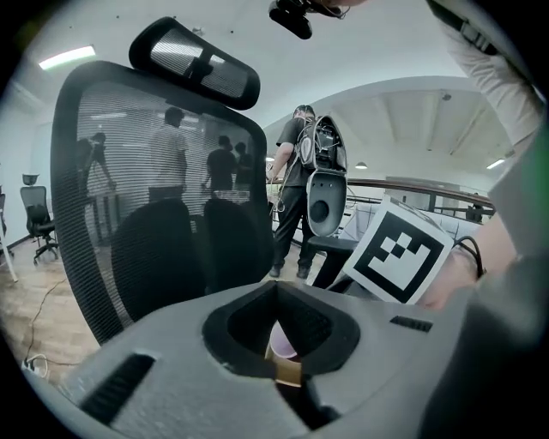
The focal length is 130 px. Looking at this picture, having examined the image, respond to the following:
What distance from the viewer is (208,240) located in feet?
0.811

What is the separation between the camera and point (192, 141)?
0.220 metres

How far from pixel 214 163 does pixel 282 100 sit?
2923mm

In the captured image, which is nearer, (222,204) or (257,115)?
(222,204)

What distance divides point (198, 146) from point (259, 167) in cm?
19.6

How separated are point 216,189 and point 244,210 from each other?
0.301 ft

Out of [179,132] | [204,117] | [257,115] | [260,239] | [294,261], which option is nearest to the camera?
[179,132]

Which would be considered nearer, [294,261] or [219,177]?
[219,177]

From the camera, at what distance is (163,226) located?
0.580 feet

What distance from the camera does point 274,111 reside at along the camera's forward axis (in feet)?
7.595

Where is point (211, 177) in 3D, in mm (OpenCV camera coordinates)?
(-143, -93, 260)

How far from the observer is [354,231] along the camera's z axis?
41.4cm

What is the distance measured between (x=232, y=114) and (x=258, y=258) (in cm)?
43.1

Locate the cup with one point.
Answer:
(282,340)

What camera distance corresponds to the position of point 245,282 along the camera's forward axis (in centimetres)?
32.4

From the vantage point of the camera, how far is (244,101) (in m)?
0.319

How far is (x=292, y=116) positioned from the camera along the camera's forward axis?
6.693 ft

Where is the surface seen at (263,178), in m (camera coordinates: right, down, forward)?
(-0.042, -0.131, 0.407)
